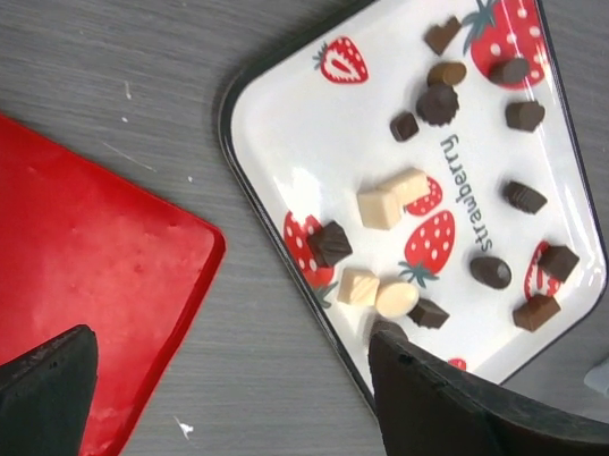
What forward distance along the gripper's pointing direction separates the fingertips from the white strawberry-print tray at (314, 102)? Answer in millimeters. ~227 millimetres
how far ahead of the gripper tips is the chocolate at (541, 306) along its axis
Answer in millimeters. ~177 millimetres
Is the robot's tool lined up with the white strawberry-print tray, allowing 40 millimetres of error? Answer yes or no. no
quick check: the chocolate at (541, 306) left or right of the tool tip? right
